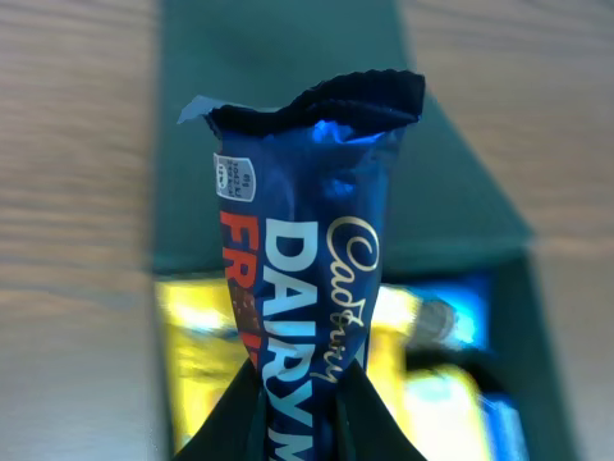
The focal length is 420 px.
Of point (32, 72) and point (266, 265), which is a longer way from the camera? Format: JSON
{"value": "point (32, 72)"}
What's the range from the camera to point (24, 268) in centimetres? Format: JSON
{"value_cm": 23.5}
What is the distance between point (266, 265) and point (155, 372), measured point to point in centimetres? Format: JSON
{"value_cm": 19.4}
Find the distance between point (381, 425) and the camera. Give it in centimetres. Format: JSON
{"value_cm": 6.2}
